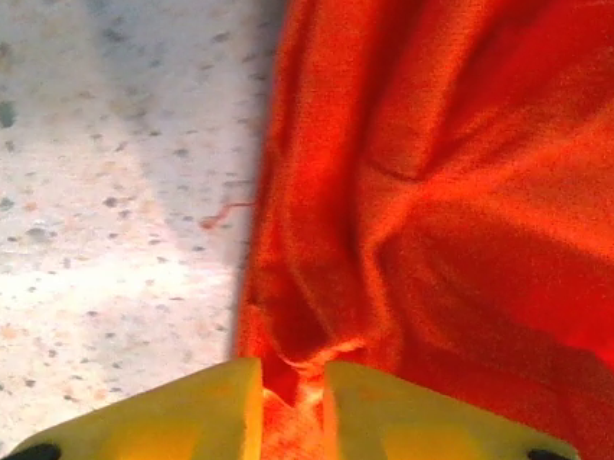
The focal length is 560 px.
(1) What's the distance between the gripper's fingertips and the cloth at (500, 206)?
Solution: My estimate: 89 mm.
